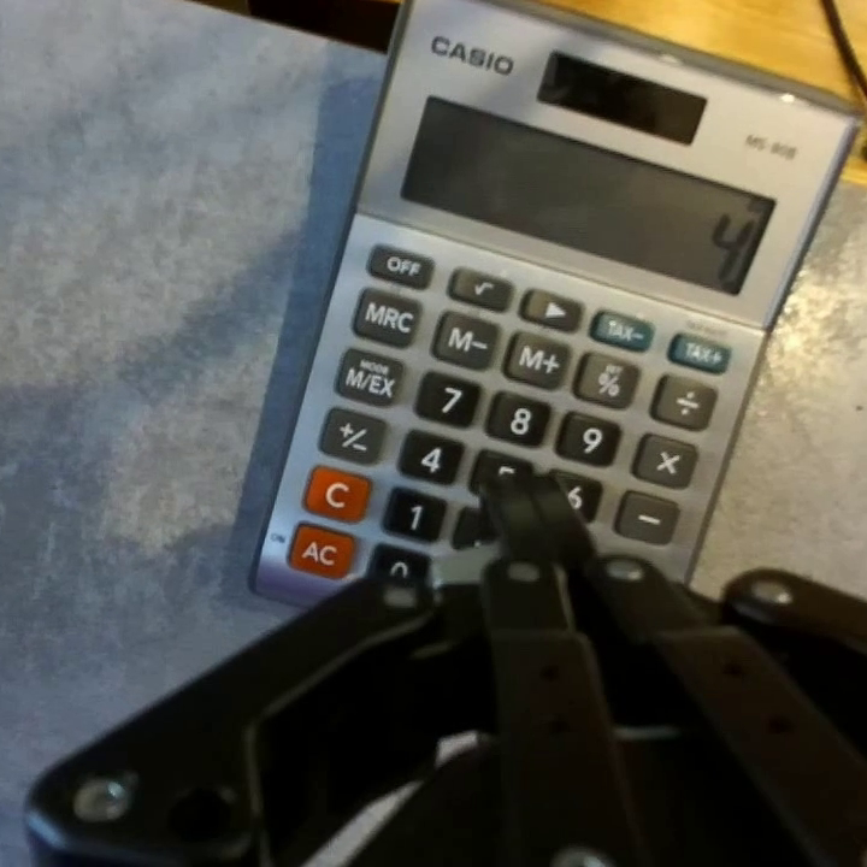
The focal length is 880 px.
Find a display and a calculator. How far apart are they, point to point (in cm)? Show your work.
Display: pixel (497, 172), depth ~ 20.0 cm
Calculator: pixel (600, 170), depth ~ 20.0 cm
Gap across the image ~ 2.3 cm
Depth gap = 20.0 - 20.0 = 0.0 cm
Straight-line distance = sqrt(gap across the image**2 + depth gap**2) = sqrt(2.3**2 + 0.0**2) = 2.3 cm
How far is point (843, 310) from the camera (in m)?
0.224
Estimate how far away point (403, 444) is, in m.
0.206
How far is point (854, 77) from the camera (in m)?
1.036
